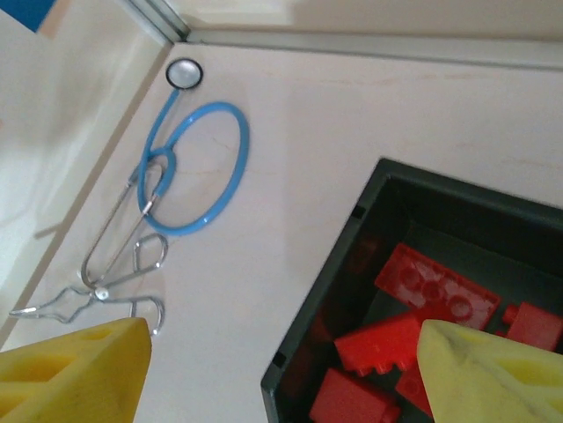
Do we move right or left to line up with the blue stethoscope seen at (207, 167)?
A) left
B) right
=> A
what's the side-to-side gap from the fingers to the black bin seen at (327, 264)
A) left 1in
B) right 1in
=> B
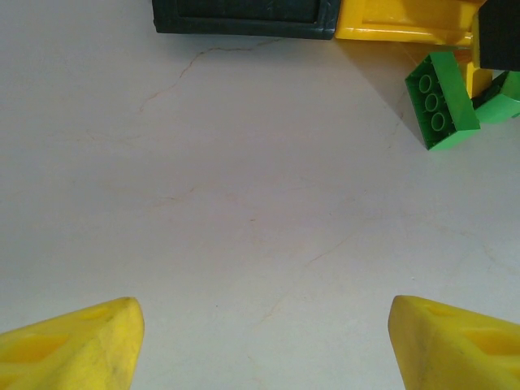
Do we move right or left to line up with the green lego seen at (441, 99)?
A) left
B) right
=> B
